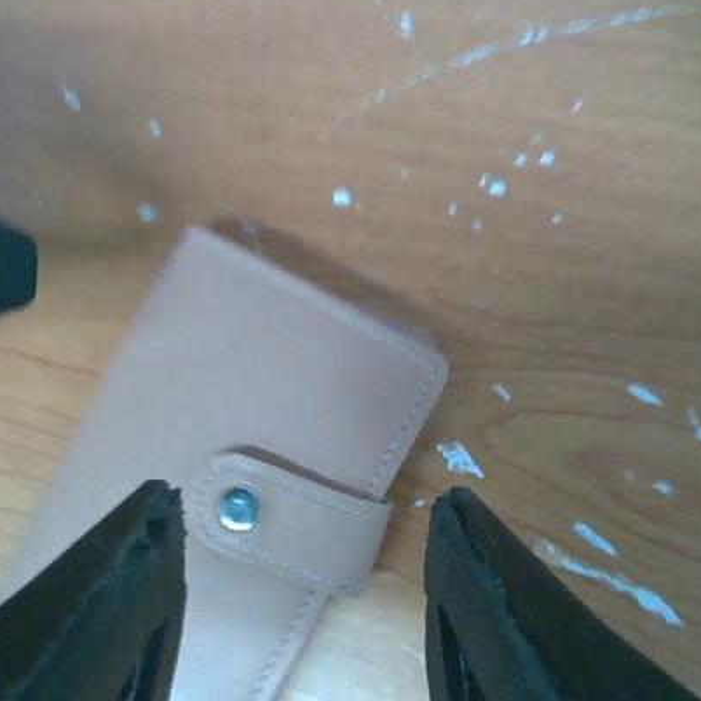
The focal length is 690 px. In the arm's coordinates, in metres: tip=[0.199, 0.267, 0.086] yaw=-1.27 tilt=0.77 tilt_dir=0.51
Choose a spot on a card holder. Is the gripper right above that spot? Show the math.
Card holder: at (255, 393)
Going straight down, the gripper lands at: (371, 494)
Error right in the image ≈ -0.026 m
Error up in the image ≈ 0.023 m
Image right, in the arm's axes = (cos(yaw), sin(yaw)) = (cos(-1.27), sin(-1.27)) = (0.296, -0.955)
Image up, in the arm's axes = (-sin(yaw), cos(yaw)) = (0.955, 0.296)
Move = error right · image right + error up · image up = -0.026 · (0.296, -0.955) + 0.023 · (0.955, 0.296) = (0.014, 0.032) m
Target = tip + move = (0.199, 0.267) + (0.014, 0.032) = (0.213, 0.299) m
Distance to move = √(0.014² + 0.032²) = 0.035 m
Lined up (within 0.02 m)? 0.035 ≥ 0.02, so no
